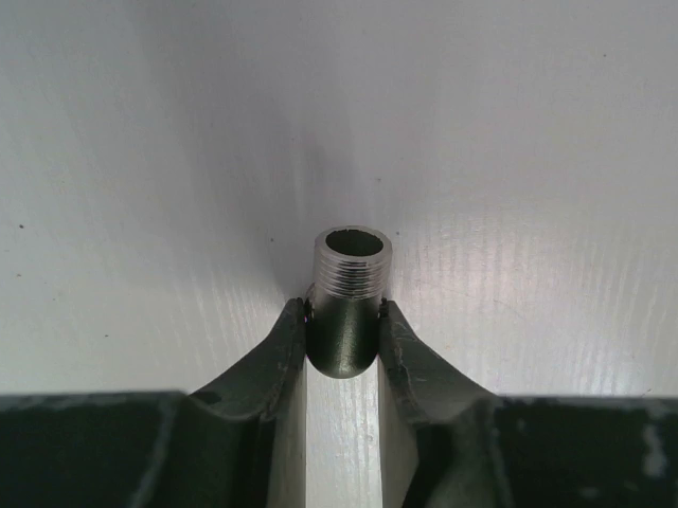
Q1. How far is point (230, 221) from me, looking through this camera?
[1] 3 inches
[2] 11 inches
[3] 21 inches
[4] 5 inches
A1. [4] 5 inches

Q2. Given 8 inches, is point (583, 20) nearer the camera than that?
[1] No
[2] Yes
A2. [2] Yes

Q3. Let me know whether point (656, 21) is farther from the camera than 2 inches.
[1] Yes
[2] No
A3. [1] Yes

